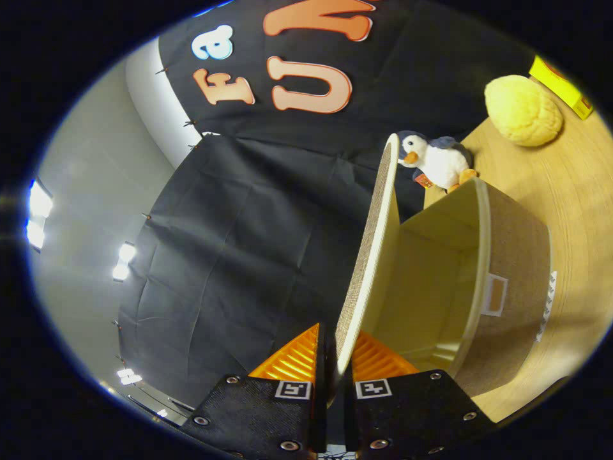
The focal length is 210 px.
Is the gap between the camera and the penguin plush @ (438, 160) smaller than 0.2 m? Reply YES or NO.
NO
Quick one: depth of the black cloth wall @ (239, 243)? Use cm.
Measured from the camera, the black cloth wall @ (239, 243) is 97.0 cm away.
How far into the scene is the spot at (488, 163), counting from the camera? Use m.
From the lens, the spot at (488, 163) is about 0.315 m away.
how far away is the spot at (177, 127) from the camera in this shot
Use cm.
The spot at (177, 127) lies at roughly 136.3 cm from the camera.
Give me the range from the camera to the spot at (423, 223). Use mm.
Along the camera's viewing axis, the spot at (423, 223) is 290 mm out.
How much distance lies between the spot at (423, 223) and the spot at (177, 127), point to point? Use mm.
Measured point to point, the spot at (423, 223) and the spot at (177, 127) are 2004 mm apart.
